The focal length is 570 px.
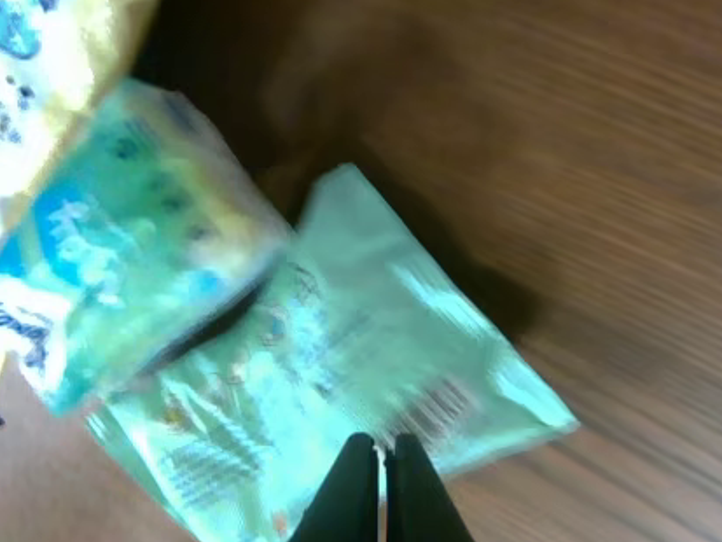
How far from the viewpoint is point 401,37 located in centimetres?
15.1

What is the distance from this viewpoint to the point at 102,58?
14.1cm

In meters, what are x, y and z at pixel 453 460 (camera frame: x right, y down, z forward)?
(0.021, 0.043, 0.130)

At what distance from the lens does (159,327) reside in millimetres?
133

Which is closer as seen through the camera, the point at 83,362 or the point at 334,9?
the point at 83,362

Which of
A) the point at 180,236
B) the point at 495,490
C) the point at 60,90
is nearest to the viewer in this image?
the point at 180,236

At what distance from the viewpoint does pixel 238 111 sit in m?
0.174

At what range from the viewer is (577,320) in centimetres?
15.0

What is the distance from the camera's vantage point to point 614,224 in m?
0.141

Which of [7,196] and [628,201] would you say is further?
[7,196]

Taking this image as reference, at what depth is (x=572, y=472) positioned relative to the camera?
16.0 cm

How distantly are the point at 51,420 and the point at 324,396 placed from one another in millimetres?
160

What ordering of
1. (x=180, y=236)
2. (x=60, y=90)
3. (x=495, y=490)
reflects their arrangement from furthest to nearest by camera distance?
1. (x=495, y=490)
2. (x=60, y=90)
3. (x=180, y=236)

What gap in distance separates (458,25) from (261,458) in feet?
0.402

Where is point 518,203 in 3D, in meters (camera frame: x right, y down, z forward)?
(0.042, -0.018, 0.149)

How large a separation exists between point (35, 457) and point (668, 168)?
10.42 inches

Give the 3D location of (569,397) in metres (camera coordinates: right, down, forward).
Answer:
(0.058, 0.035, 0.156)

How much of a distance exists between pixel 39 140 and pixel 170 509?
0.347 ft

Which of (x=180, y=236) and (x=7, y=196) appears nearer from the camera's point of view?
(x=180, y=236)

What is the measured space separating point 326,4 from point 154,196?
0.076 meters

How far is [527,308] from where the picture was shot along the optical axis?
0.154 m

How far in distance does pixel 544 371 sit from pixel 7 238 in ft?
0.460

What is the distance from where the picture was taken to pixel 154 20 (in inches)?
7.01
